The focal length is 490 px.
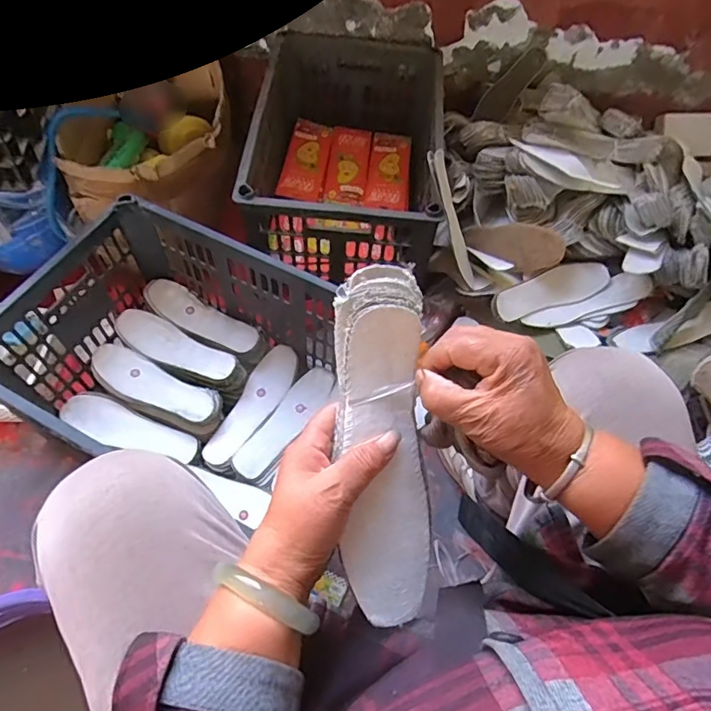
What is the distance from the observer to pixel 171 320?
86.3 cm

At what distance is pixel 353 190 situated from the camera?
3.557 ft

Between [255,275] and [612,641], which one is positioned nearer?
[612,641]

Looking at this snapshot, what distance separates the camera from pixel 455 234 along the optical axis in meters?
0.831

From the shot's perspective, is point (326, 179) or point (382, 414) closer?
point (382, 414)

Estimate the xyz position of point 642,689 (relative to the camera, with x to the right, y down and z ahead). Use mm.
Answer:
(115, 134, 197)

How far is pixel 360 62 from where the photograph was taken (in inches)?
43.59

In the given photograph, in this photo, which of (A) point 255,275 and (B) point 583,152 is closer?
(A) point 255,275

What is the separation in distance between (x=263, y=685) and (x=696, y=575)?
25.0cm

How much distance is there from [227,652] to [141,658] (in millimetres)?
48

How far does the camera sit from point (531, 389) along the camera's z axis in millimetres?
290

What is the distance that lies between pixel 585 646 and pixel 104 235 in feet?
2.597

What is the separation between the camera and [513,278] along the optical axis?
864 mm

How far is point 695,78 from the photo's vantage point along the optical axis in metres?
1.295

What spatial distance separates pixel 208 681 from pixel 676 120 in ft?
5.277

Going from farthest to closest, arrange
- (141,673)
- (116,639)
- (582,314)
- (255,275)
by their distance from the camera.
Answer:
(582,314) > (255,275) > (116,639) > (141,673)

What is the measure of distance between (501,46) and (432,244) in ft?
1.968

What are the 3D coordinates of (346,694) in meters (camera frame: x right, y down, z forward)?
(-0.006, 0.223, 0.322)

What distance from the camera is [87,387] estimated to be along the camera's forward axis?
33.50 inches

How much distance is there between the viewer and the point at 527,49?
114.0 centimetres

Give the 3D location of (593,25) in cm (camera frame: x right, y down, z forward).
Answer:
(54.8, -75.8, 113.0)

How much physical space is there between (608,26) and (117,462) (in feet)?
4.507

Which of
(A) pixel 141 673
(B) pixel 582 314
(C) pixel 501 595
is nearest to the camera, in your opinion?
(A) pixel 141 673
